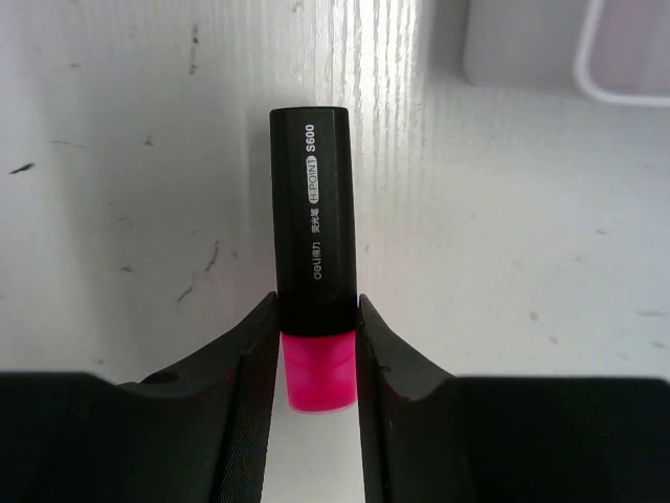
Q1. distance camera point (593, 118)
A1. roughly 17.3 cm

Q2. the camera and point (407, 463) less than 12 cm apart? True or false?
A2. true

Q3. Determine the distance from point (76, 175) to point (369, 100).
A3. roughly 11.6 cm

